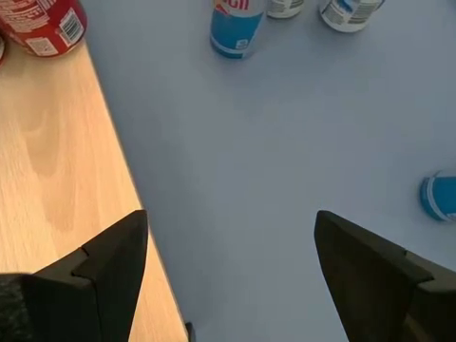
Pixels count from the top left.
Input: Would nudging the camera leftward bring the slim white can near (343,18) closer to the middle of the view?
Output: No
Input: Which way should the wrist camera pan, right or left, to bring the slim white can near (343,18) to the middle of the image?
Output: Right
